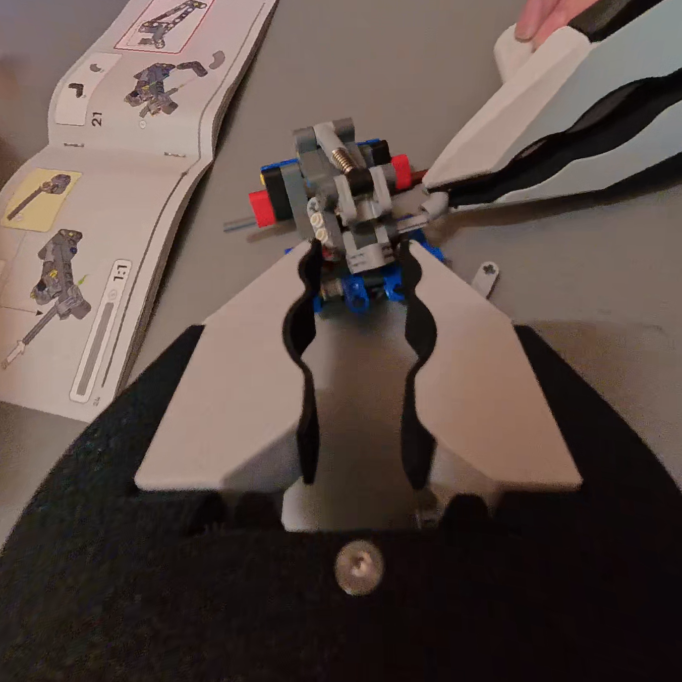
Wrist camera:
How far away from the viewer does the grey table @ 612,328 sit (millimetres)? Answer in a sentence. -> The depth is 152 millimeters.
For the log: distance between the grey table @ 612,328 and the spot at 372,305 (millimetres)? Tell me briefly. -> ~94 millimeters
What is the Euclidean distance between the open instruction booklet @ 114,196 and the loose light grey connector @ 487,278 (millimetres)? Tell me briefly. -> Just about 181 millimeters.
